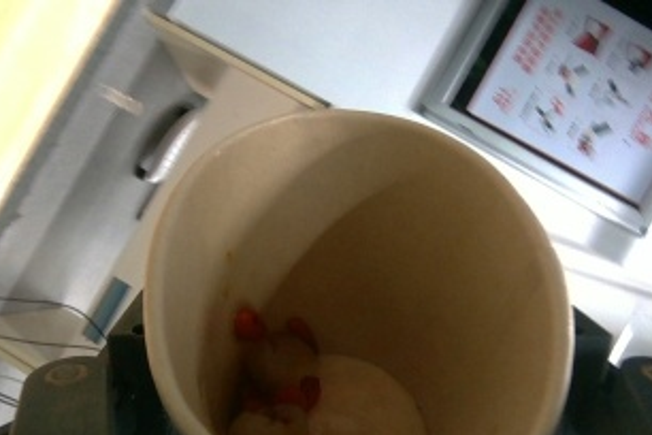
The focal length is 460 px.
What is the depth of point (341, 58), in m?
1.433
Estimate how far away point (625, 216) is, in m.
1.369
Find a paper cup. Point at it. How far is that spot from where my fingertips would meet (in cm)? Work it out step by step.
Where the fingertips would meet: pixel (333, 282), depth ≈ 11.2 cm
Paper cup: pixel (359, 310), depth ≈ 13.9 cm
Forward = object depth − fingertip depth = 13.9 − 11.2 = 2.7 cm
Right of the fingertips ≈ 1.0 cm
Down from the fingertips ≈ 1.0 cm
Straight-line distance = √(forward² + right² + down²) = √(2.7² + 1.0² + 1.0²) = 3.0 cm
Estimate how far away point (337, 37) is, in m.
1.433
